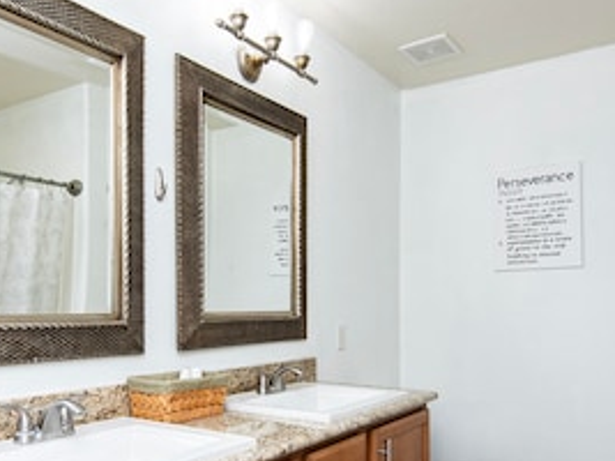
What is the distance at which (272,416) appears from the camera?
1693 mm

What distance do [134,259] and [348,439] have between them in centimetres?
80

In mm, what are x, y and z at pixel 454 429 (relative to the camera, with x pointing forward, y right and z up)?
(3197, 764, -1073)

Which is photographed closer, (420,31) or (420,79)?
(420,31)

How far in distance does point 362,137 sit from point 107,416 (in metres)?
1.99

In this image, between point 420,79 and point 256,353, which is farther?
point 420,79

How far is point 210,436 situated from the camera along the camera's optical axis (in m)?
1.37

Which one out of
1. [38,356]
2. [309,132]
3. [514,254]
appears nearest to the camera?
[38,356]

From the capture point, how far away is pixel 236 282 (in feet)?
6.96

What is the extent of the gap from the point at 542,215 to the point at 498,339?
0.65 metres

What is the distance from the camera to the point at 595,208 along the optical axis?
10.0ft

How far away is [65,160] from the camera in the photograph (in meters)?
1.57

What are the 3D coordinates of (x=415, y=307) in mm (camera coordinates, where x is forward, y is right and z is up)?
(3382, 575, -446)

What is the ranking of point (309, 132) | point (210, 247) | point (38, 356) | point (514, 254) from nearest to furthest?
point (38, 356)
point (210, 247)
point (309, 132)
point (514, 254)

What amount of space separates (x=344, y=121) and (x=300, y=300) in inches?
37.6

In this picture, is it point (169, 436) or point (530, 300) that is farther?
point (530, 300)

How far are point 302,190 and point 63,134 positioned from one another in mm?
1132

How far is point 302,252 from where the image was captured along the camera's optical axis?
2.48 m

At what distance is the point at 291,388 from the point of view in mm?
2256

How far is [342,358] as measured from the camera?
276 centimetres

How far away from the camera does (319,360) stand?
2569 mm

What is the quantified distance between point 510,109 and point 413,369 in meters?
1.43

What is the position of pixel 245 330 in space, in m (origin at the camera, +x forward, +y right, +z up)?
(2.11, -0.23, -0.37)
